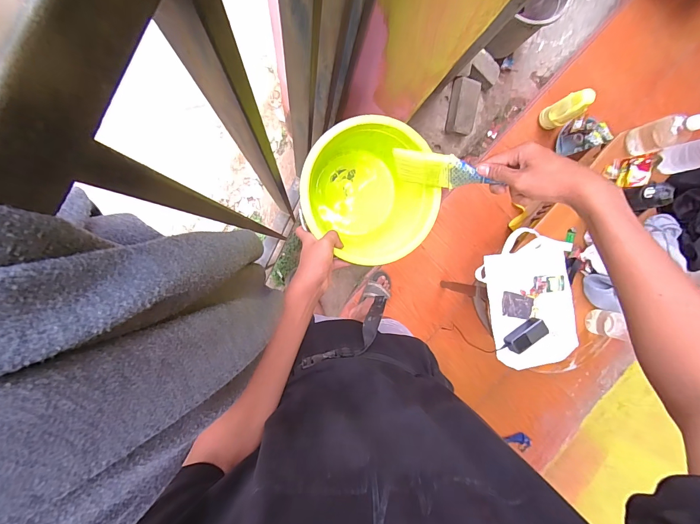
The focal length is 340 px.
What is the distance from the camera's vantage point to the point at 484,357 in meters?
1.609

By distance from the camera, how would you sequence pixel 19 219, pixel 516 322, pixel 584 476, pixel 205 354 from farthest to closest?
pixel 584 476 > pixel 516 322 > pixel 205 354 > pixel 19 219

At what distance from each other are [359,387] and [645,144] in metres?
1.399

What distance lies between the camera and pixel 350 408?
37.7cm

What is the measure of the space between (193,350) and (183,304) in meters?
0.026

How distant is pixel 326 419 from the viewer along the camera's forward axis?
365 mm

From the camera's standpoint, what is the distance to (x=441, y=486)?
255 millimetres

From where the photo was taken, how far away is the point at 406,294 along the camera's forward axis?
160.8 centimetres

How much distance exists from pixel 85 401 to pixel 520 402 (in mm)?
1953

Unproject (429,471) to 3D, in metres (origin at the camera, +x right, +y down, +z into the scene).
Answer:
(0.063, 0.166, 0.271)

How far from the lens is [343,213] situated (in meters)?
0.721

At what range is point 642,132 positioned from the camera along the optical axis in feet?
3.865

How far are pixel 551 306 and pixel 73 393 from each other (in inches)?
50.59

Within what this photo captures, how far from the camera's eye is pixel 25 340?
8.4 cm

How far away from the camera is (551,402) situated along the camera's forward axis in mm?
1728

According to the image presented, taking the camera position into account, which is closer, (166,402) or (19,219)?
(19,219)

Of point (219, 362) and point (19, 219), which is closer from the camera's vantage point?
point (19, 219)

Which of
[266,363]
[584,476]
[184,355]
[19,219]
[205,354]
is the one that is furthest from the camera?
[584,476]

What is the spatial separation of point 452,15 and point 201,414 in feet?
1.647

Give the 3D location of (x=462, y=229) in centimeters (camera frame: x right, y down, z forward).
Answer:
(57.1, -16.7, 173.4)

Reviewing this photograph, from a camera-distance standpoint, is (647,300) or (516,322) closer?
(647,300)

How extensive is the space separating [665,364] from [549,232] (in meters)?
0.922

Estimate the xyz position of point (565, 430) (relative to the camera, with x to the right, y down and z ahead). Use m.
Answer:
(1.127, 0.882, 1.784)
